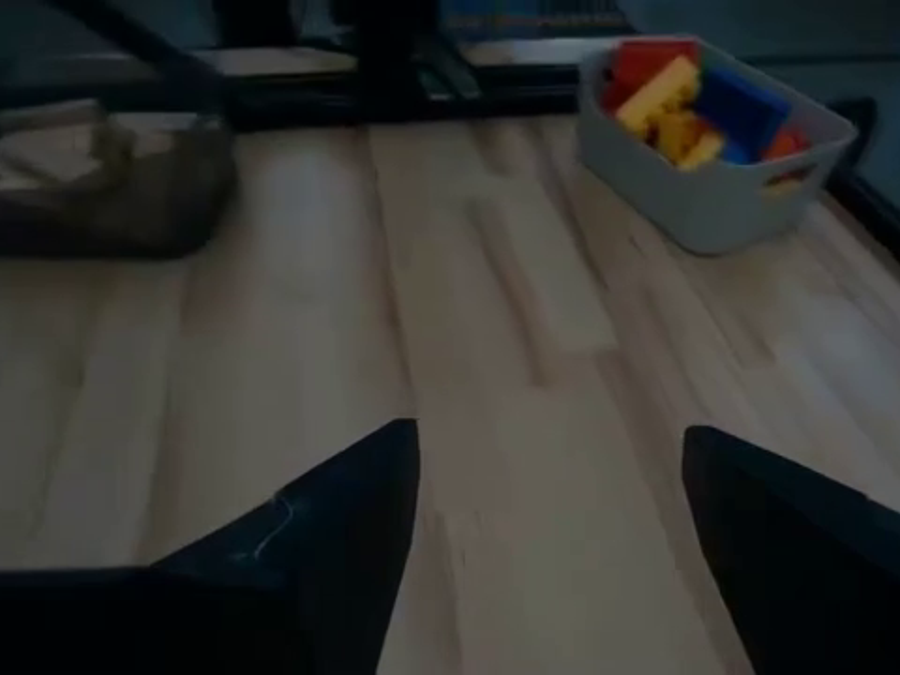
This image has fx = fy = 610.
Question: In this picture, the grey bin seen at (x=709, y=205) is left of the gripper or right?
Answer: right

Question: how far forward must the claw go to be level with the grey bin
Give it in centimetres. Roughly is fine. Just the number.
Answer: 34

